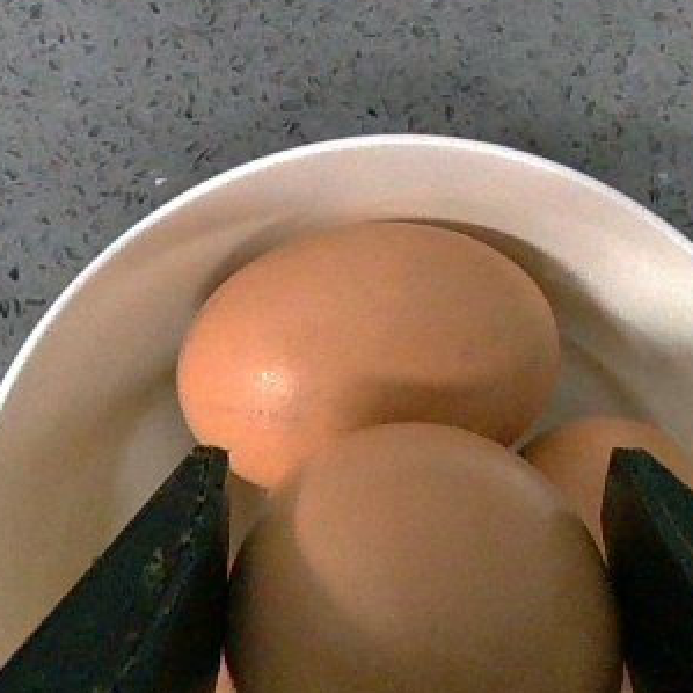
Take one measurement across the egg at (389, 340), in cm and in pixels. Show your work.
Physical size: about 5.6 cm
Endpoints: (178, 379), (550, 311)
Size in pixels = sqrt((550 - 178)^2 + (379 - 311)^2) = 378 px
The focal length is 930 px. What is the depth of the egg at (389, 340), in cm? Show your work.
Distance from the camera = focal length * physical size / size in pixels = 930 * 5.6 / 378 = 13.8 cm
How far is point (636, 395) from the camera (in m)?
0.146
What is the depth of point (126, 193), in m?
0.173
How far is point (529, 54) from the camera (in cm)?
17.9
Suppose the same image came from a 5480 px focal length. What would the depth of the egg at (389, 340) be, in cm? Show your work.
Distance from the camera = focal length * physical size / size in pixels = 5480 * 5.6 / 378 = 81.2 cm
